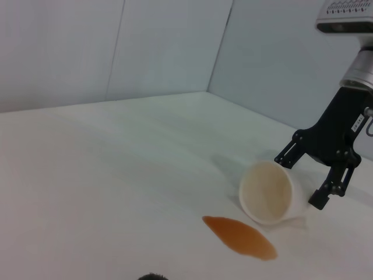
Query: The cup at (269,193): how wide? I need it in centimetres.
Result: 7.6 centimetres
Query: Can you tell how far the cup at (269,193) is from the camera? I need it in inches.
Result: 17.0 inches
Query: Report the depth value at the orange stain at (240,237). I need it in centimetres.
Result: 37.4 centimetres
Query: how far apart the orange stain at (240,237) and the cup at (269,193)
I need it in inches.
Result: 3.3 inches
